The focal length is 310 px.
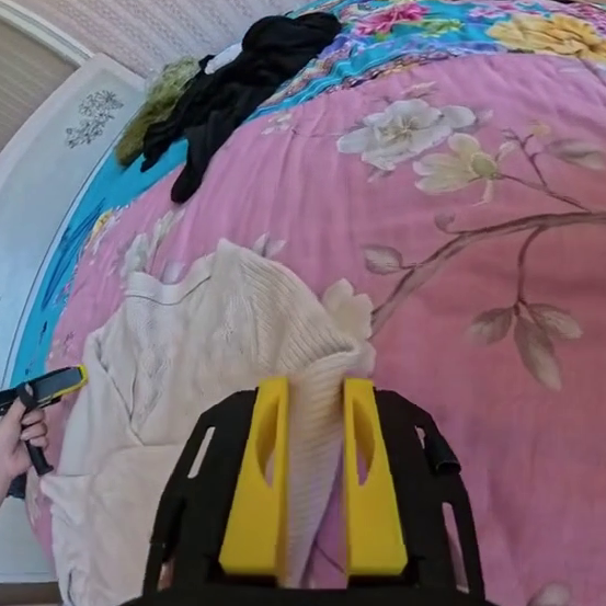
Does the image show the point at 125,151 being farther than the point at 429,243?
Yes

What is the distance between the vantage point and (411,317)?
0.611ft

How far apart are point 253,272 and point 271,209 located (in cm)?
8.0

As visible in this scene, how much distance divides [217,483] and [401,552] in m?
0.048

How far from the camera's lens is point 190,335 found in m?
0.302

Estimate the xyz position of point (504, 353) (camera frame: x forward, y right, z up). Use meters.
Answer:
(0.147, 0.111, -0.022)

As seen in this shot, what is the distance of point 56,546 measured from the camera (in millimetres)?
264

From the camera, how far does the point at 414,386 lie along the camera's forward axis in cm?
16.5

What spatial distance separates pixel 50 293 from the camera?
915mm

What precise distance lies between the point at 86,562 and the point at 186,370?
0.295 metres

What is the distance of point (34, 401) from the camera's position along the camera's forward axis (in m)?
0.332

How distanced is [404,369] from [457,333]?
38 millimetres

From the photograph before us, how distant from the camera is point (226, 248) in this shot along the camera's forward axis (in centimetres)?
30.8

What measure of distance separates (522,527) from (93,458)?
44.7cm

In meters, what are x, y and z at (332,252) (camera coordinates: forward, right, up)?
(0.244, 0.023, 0.040)

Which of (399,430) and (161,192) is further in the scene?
(161,192)

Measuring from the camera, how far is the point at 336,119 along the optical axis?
336 mm

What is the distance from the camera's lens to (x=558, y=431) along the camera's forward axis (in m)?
0.114

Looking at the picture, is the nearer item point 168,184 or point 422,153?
point 422,153

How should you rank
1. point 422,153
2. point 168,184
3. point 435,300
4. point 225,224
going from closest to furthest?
1. point 435,300
2. point 422,153
3. point 225,224
4. point 168,184

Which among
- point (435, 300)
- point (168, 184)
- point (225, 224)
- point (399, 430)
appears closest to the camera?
point (399, 430)

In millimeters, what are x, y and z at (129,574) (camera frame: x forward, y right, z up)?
(195, -180, -255)

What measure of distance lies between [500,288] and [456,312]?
31 millimetres
